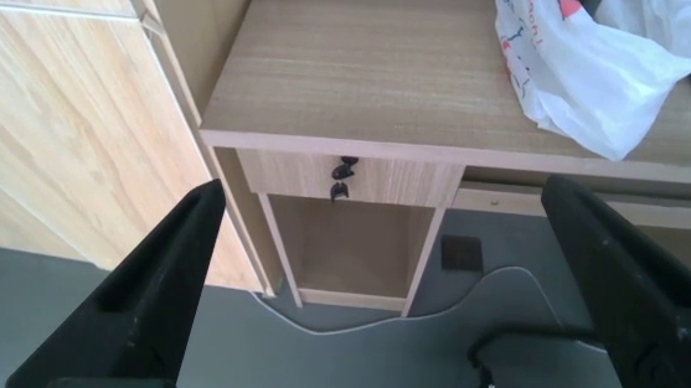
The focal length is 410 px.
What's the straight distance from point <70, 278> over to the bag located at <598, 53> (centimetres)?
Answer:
129.0 cm
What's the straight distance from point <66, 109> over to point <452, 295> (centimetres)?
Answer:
92.3 cm
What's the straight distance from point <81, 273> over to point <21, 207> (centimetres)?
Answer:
38.9 cm
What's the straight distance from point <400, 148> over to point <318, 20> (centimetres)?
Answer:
25.2 cm
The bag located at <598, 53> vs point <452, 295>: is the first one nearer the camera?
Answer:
yep
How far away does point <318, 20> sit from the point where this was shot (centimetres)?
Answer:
58.6 cm
